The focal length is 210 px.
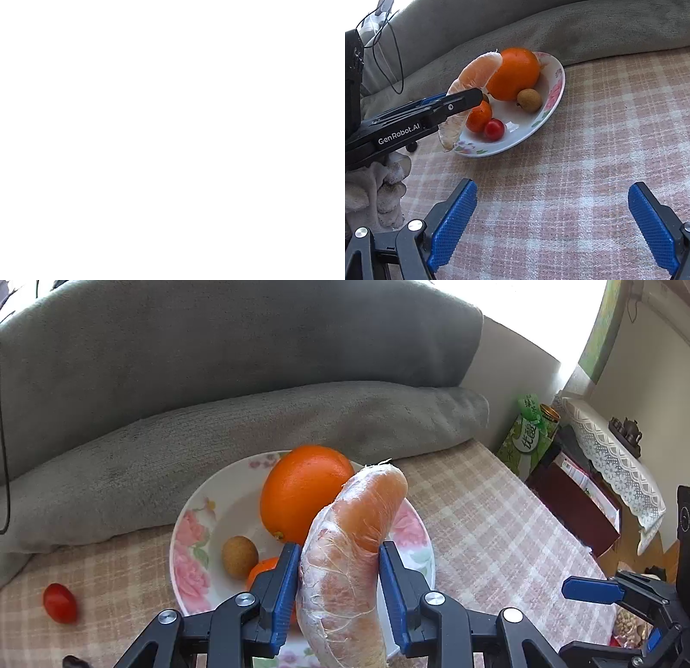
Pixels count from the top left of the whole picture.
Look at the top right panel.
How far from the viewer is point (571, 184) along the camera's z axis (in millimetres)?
189

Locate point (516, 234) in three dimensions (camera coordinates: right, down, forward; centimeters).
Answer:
(-0.4, 8.8, 18.3)

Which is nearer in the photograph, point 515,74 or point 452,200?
point 452,200

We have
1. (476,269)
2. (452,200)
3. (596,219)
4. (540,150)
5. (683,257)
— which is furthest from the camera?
(540,150)

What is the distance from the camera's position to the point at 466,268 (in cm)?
18.2

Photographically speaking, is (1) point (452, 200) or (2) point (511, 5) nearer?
(1) point (452, 200)

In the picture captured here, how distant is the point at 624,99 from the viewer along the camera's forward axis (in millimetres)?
213

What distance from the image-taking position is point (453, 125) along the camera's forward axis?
0.20 metres

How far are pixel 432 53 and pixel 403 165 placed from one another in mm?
290

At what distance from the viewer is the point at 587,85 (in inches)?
9.82

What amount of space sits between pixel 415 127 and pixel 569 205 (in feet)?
0.46

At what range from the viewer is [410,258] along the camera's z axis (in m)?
0.06

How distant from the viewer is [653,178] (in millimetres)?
151

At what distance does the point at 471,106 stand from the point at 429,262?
15.1cm

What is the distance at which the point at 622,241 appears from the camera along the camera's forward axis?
0.443 ft

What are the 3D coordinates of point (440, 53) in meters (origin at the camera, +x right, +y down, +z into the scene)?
(-0.156, -0.163, 0.368)

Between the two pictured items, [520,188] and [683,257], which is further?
[520,188]

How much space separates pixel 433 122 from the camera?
0.14 m

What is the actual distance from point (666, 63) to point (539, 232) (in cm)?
25.0

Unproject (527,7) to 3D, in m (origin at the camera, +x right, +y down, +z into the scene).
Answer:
(0.009, -0.197, 0.271)

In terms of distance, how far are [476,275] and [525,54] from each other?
25.3 cm

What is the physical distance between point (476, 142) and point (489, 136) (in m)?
0.02

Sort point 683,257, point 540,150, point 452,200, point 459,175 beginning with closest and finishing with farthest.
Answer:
point 683,257 → point 452,200 → point 540,150 → point 459,175
